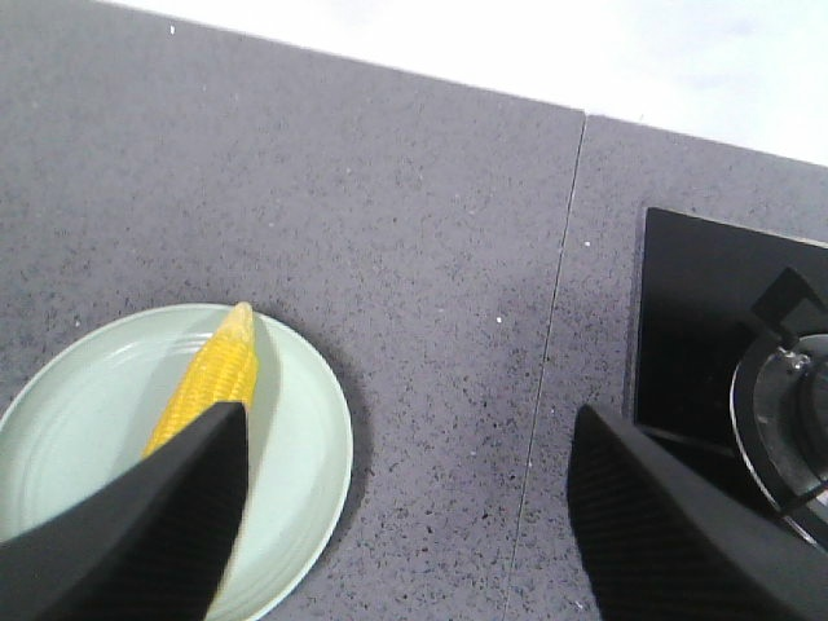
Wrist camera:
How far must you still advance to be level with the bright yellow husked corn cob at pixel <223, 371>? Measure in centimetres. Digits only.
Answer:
21.5
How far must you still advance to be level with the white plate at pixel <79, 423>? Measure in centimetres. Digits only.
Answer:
21.9
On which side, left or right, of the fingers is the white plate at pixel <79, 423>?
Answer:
left
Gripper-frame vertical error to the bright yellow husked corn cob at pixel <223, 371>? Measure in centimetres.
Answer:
down 9.9
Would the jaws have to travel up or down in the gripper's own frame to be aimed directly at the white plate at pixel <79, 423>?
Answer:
down
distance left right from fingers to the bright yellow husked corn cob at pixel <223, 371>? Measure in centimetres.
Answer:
left 10.5
